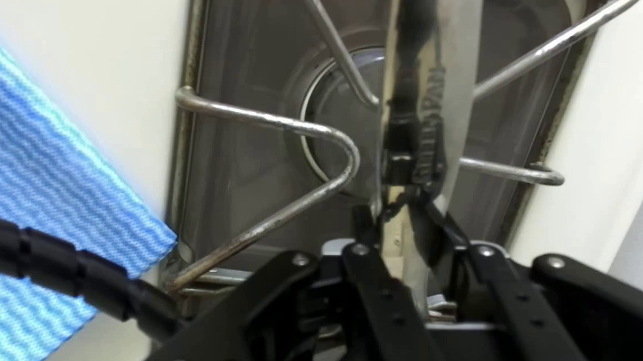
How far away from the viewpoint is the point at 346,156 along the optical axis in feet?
0.81

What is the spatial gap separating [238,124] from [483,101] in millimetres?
146

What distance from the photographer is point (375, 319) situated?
8.8 cm

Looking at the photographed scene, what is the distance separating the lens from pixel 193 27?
205mm

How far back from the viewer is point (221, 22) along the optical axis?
210 millimetres

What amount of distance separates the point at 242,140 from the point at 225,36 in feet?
0.18

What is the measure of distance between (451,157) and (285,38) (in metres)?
0.12

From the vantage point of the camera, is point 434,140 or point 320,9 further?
point 320,9

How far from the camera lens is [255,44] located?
0.22 m

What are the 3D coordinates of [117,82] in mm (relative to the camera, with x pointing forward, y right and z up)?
(209, -103, 50)

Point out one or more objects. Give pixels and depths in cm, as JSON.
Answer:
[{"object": "pan handle", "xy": [455, 59], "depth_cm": 13.7}, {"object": "blue cloth", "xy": [45, 182], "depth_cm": 21.0}]

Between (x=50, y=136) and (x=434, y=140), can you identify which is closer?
(x=434, y=140)

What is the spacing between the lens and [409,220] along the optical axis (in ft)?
0.52

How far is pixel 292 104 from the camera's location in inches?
9.28

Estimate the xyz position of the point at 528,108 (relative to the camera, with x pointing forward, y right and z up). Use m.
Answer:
(0.254, 0.128, 0.044)

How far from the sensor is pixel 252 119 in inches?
7.79

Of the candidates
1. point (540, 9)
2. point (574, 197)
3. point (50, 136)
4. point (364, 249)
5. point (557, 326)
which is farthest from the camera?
point (574, 197)
